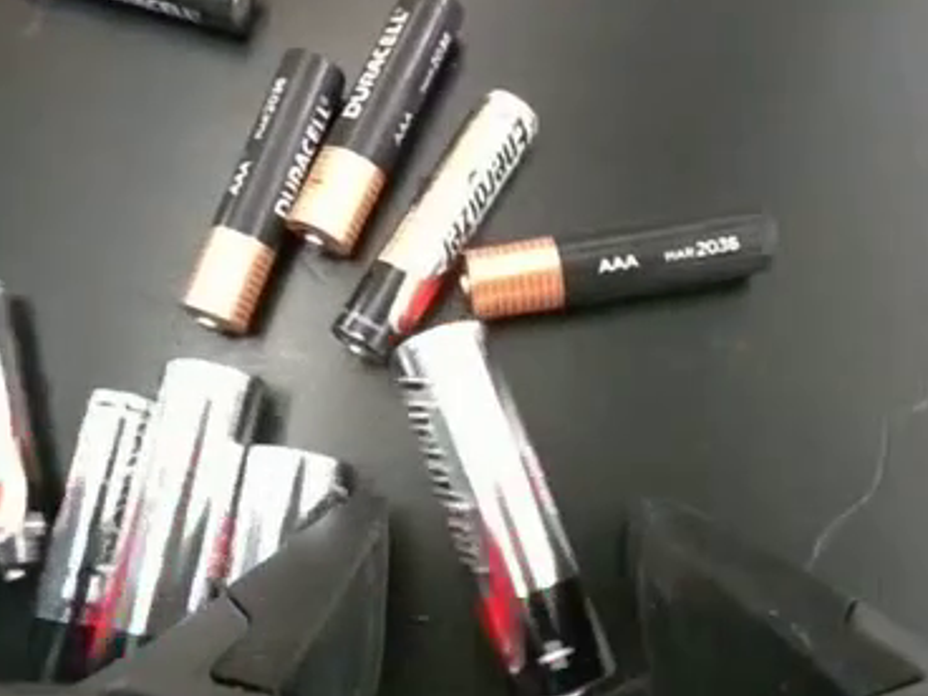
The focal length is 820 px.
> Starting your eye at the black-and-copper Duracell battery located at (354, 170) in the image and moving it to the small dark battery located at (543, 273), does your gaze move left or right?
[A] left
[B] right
[B] right
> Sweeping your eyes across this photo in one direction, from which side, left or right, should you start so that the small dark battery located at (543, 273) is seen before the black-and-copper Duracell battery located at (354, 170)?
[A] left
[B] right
[B] right
